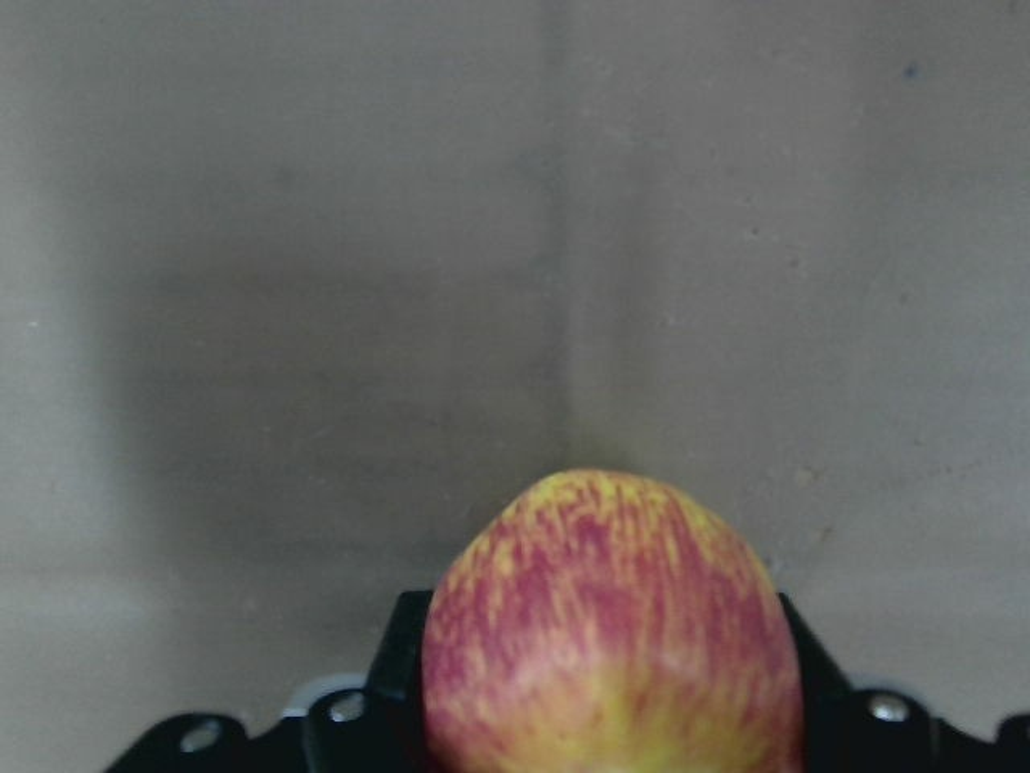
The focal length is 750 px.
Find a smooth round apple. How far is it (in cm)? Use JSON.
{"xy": [609, 635], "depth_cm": 10.3}
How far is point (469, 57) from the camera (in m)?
0.13
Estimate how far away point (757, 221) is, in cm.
13.7
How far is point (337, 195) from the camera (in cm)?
13.8
